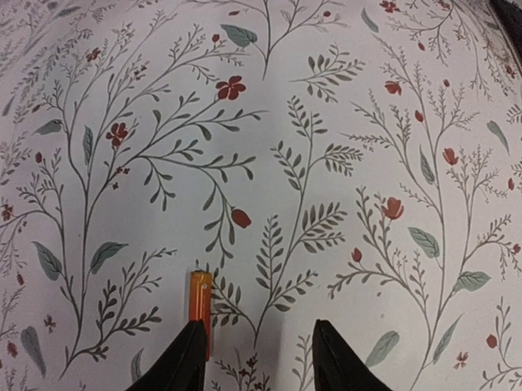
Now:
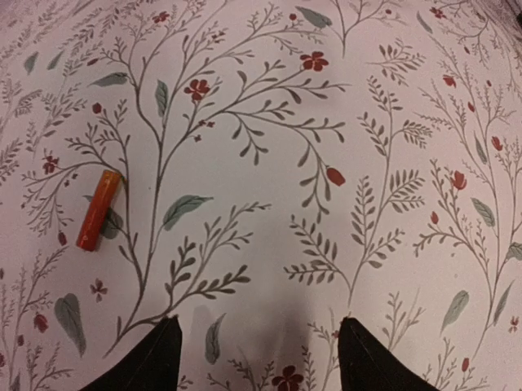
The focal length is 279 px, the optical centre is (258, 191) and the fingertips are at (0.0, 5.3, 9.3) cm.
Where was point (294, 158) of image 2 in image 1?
[200, 201]
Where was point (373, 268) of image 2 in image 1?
[280, 311]
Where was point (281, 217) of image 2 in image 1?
[186, 262]
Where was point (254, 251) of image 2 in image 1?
[164, 294]
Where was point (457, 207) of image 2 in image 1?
[387, 240]
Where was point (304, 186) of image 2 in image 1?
[208, 230]
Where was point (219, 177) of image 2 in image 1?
[133, 224]
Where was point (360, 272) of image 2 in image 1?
[266, 315]
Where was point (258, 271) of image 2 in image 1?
[168, 312]
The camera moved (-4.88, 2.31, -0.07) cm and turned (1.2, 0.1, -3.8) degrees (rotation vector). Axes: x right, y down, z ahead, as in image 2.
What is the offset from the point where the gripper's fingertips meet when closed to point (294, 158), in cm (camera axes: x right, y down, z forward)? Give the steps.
Match in image 1: (200, 201)
Lens distortion: small
With the camera's turn undone = (200, 201) rotated by (-1.2, -0.1, 3.8) degrees = (199, 203)
Parallax in x = 199 − 294 = -95 px
Pixels from centre = 199 − 258 = -59 px
Depth = (focal length × move right − pixels from centre × move ahead) ÷ parallax = (279 × (-4.88) − (-59) × (-0.07)) ÷ (-95) = (-1361.52 − 4.13) ÷ (-95) = -1365.65 ÷ (-95) = 14.4 cm
Right of the camera = (x − centre x) × depth ÷ focal length = (294 − 258) × 14.4 ÷ 279 = 1.9 cm
Down from the camera = (y − centre y) × depth ÷ focal length = (158 − 191) × 14.4 ÷ 279 = -1.7 cm
From the fingertips = (right, down, depth) − fingertips = (1.9, -1.7, 14.4) − (0.0, 5.3, 9.3) = (1.9, -7.0, 5.1) cm
Would the fingertips close on that exact spot? no
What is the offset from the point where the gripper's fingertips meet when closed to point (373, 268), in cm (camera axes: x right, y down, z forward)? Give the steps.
Match in image 1: (280, 311)
Lens distortion: too large to triangulate
Depth ≈ 12.2 cm
Right of the camera ≈ 5.5 cm
Down from the camera ≈ 3.7 cm
From the fingertips = (right, down, depth) − fingertips = (5.5, 3.7, 12.2) − (0.0, 5.3, 9.3) = (5.5, -1.6, 2.9) cm
Would the fingertips close on that exact spot? no
